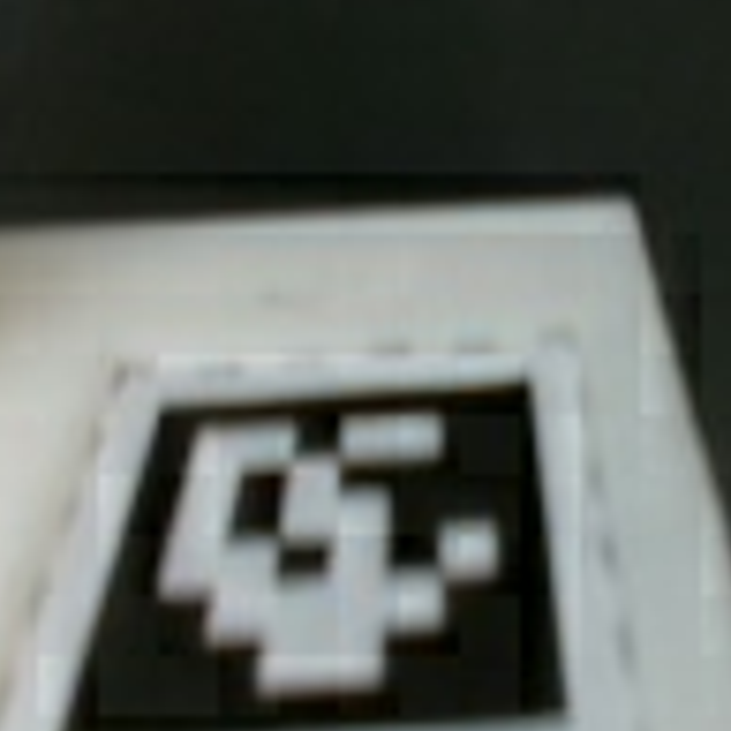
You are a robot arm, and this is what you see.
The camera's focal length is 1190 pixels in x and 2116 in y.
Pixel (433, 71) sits 13.9 centimetres from the camera.
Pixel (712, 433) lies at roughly 14.6 centimetres from the camera.
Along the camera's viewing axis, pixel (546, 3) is 13.7 centimetres out.
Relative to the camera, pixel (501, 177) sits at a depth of 14.1 centimetres.
